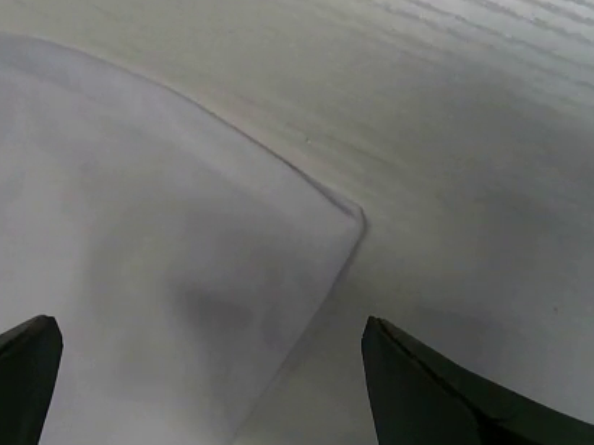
Pixel (532, 57) is how far from the camera? 0.155 metres
is pixel (221, 175) closer than 0.1 metres to the camera no
Compute the norm of the vector from pixel (573, 22) to pixel (221, 175). 0.106 metres
Which is the closer of the two, pixel (57, 402) or pixel (347, 97)? pixel (347, 97)
Ranking pixel (256, 444) and pixel (573, 22) by distance from the camera, which comes out farther? pixel (256, 444)
Determine whether pixel (158, 406) is located at a distance greater than 0.3 metres from the camera. no
